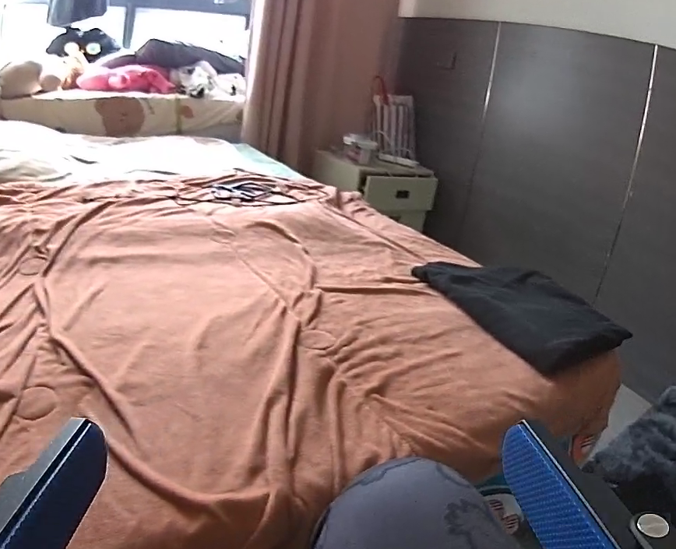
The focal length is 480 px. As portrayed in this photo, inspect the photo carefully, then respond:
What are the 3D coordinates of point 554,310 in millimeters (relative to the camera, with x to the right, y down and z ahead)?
(385, 62, 789)

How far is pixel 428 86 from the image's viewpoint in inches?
82.37

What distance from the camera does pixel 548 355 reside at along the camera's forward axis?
655 millimetres

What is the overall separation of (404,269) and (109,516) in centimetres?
72.8

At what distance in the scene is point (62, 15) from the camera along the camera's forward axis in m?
1.558

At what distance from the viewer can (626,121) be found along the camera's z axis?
1383 mm

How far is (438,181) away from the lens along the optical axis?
2.123 m

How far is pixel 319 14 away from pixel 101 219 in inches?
56.47

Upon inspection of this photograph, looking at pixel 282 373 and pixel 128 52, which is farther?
pixel 128 52

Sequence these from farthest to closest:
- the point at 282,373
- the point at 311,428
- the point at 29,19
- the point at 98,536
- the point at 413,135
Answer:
the point at 413,135, the point at 29,19, the point at 282,373, the point at 311,428, the point at 98,536

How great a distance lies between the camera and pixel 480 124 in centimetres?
189.8

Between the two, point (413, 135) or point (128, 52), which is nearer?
point (128, 52)

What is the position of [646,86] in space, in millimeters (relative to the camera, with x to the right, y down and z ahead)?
(1060, -636, 1299)

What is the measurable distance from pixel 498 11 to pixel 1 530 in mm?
2186

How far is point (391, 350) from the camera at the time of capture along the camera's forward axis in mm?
640

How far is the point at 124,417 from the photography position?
0.424 metres

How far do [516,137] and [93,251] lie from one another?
5.262ft

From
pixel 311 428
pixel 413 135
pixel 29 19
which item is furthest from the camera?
pixel 413 135

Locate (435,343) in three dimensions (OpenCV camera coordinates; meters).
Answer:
(0.142, 0.099, 0.681)

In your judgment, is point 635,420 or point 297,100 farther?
point 297,100

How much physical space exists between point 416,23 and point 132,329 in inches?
82.56

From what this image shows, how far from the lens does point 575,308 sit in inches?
31.56

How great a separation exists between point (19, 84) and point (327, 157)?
129.9cm
